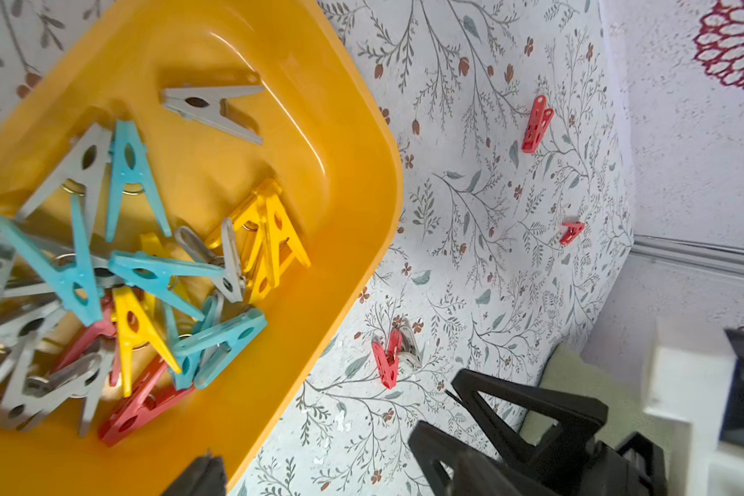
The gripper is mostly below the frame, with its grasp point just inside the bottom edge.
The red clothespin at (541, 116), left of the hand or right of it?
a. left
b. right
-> b. right
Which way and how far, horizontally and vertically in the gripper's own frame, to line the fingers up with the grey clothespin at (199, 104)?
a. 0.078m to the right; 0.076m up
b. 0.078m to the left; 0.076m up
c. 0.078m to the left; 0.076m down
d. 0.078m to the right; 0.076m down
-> b. 0.078m to the left; 0.076m up
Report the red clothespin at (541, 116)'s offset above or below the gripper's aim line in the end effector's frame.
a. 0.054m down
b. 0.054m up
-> b. 0.054m up
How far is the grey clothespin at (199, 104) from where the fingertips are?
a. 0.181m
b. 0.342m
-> a. 0.181m
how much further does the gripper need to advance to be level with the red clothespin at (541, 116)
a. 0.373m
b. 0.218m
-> a. 0.373m
